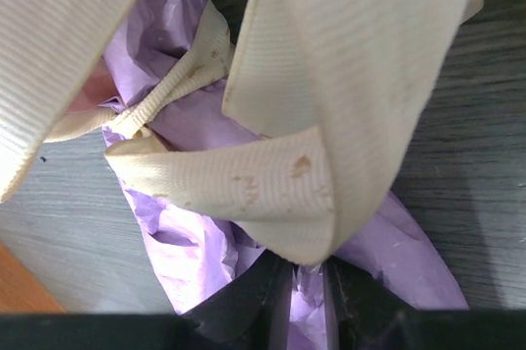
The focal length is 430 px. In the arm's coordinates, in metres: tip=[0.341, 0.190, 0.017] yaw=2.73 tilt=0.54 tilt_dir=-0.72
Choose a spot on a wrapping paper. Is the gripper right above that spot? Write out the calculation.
Wrapping paper: pixel (202, 251)
Where the gripper would land: (317, 228)
Offset right in the image: about -0.025 m
Offset up in the image: about 0.007 m, after correcting for the viewing angle (in raw pixels, the point is below the landing spot)
Image right, in the arm's axes = (cos(yaw), sin(yaw)) = (cos(2.73), sin(2.73)) = (-0.916, 0.400)
Image up, in the arm's axes = (-sin(yaw), cos(yaw)) = (-0.400, -0.916)
Move = offset right * image right + offset up * image up = -0.025 * (-0.916, 0.400) + 0.007 * (-0.400, -0.916) = (0.020, -0.016) m
New position = tip + move = (0.341, 0.190) + (0.020, -0.016) = (0.361, 0.174) m
Distance to move = sqrt(0.020^2 + (-0.016)^2) = 0.026 m
Lined up (within 0.02 m)? 0.026 >= 0.02, so no
